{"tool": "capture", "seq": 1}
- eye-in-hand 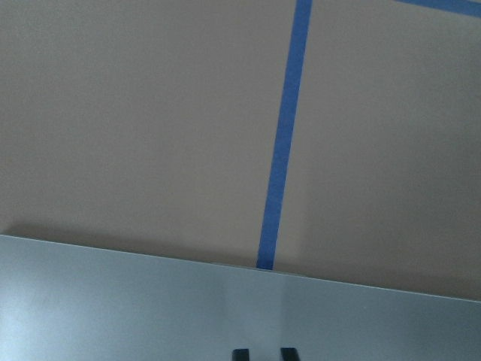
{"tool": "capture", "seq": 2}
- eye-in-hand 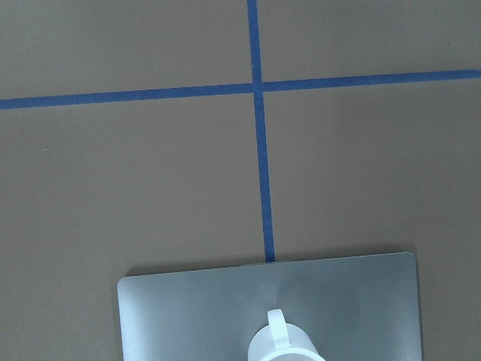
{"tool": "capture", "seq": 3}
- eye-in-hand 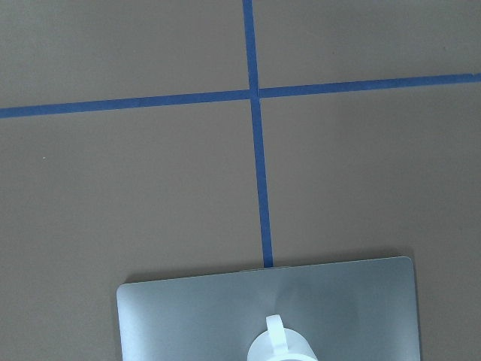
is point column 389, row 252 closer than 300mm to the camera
no
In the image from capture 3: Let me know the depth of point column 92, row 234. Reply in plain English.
The estimated depth of point column 92, row 234 from the camera is 361mm.
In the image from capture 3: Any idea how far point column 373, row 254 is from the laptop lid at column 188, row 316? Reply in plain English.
Going straight from point column 373, row 254 to the laptop lid at column 188, row 316 covers 204mm.
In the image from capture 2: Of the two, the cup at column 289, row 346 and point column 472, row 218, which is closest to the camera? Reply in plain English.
Out of the cup at column 289, row 346 and point column 472, row 218, closest to the camera is the cup at column 289, row 346.
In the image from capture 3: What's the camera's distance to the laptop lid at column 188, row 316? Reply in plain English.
The camera depth at the laptop lid at column 188, row 316 is 356mm.
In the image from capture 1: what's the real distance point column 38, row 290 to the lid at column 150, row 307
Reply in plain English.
distance from point column 38, row 290 to the lid at column 150, row 307 is roughly 62mm
